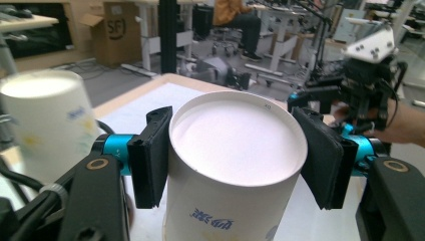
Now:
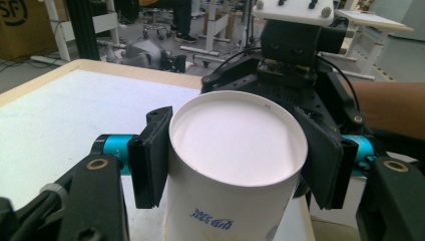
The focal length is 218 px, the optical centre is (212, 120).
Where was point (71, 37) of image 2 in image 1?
[154, 51]
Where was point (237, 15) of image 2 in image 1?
[306, 37]
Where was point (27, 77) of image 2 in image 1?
[117, 81]
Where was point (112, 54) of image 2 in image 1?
[184, 67]
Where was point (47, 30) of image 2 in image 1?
[137, 44]
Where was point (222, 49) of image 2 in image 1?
[286, 70]
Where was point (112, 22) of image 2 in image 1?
[188, 39]
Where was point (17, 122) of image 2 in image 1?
[131, 120]
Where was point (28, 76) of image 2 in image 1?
[117, 80]
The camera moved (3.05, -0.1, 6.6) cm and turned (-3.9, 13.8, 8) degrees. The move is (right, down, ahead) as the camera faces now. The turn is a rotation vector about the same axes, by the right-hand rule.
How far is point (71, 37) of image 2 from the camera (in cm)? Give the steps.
Match in image 1: (154, 51)
Lens distortion: small
With the camera's turn undone = (154, 51) rotated by (3.9, -13.8, -8) degrees = (79, 40)
Shift in x = 79 - 71 = 8 px, too small to triangulate
Estimated depth ≈ 193.0 cm
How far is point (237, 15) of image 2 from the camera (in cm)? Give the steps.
Match in image 1: (306, 37)
Lens distortion: small
With the camera's turn undone = (306, 37) rotated by (3.9, -13.8, -8) degrees = (238, 17)
Shift in y = 17 - 15 = 2 px, too small to triangulate
Estimated depth ≈ 313.0 cm
